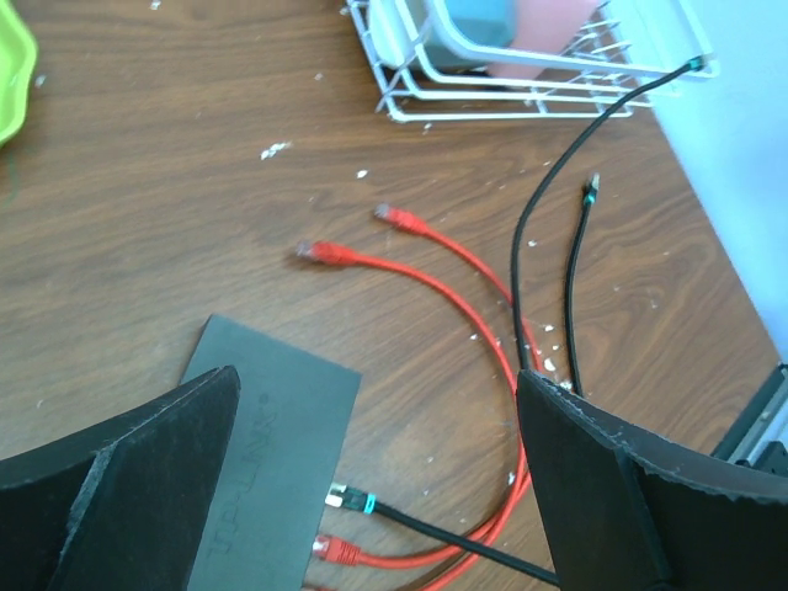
The switch at (x=265, y=431) would end up on which side, right or left, if the picture were turned through 180°?
Options: left | right
Answer: right
Reading the photo row by row from the bottom, which of the switch at (x=265, y=431) or the red plug at (x=333, y=548) would you reach first?
Options: the red plug | the switch
Answer: the red plug
If the image is covered over from the top downward, is the switch at (x=265, y=431) hidden before the red plug at (x=333, y=548)?
Options: no | yes
Answer: yes
